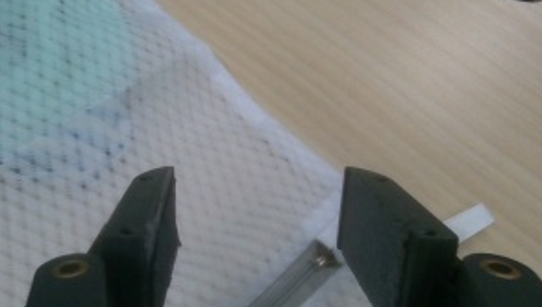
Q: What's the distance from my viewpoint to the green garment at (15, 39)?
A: Approx. 18.7 centimetres
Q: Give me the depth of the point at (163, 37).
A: Approx. 20.6 centimetres
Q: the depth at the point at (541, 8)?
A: Approx. 27.9 centimetres
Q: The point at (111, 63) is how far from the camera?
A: Approx. 19.3 centimetres
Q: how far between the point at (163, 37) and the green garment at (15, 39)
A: Approx. 7.3 centimetres
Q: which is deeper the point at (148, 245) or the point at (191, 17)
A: The point at (191, 17)
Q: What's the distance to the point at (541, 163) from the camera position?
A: Approx. 22.0 centimetres
